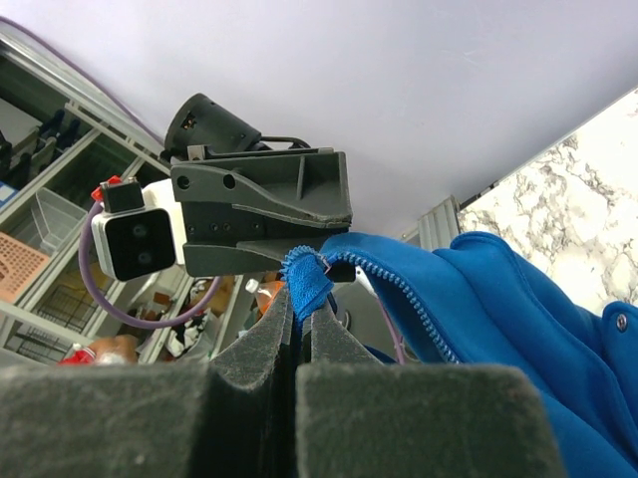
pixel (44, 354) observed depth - 1.9 m
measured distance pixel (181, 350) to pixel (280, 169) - 2.2 m
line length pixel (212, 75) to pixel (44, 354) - 1.9 m
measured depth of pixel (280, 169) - 0.2 m
